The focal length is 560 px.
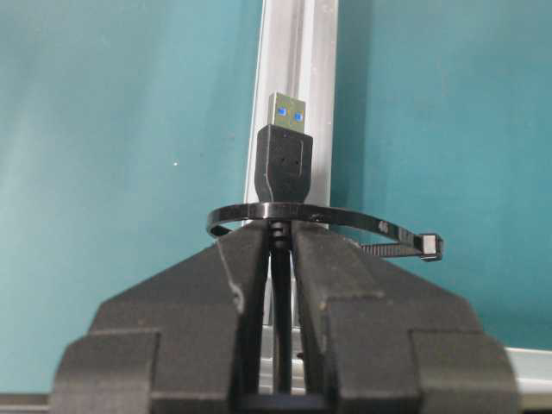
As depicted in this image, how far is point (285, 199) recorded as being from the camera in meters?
0.16

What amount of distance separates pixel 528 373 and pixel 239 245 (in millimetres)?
127

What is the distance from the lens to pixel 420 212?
0.24m

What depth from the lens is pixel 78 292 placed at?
208mm

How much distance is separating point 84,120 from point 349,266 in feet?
0.55

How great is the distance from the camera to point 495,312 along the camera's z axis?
227 millimetres

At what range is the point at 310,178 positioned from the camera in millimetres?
169

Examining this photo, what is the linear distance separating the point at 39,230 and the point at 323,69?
4.96 inches

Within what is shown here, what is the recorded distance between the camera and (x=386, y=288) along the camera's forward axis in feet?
0.29

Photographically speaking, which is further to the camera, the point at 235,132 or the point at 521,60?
the point at 521,60

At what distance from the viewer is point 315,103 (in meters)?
0.21

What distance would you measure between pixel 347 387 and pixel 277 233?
0.309ft

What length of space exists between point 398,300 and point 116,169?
0.17 meters

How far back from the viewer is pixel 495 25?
27.6 centimetres

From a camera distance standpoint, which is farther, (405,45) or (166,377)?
(405,45)

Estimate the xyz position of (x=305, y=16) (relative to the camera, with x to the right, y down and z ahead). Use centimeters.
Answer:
(1.3, -8.1, 22.8)

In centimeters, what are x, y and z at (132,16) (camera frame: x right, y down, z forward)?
(-6.3, -8.8, 25.0)

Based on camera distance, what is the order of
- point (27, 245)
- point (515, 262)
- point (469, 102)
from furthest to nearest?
1. point (469, 102)
2. point (515, 262)
3. point (27, 245)

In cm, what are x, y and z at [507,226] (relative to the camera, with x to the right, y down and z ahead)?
(10.1, 0.5, 24.1)

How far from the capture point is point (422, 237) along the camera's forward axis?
17.3cm

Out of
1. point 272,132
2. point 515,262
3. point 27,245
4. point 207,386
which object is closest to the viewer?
point 207,386

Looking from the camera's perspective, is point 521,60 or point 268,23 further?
point 521,60

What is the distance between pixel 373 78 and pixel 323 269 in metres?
0.18
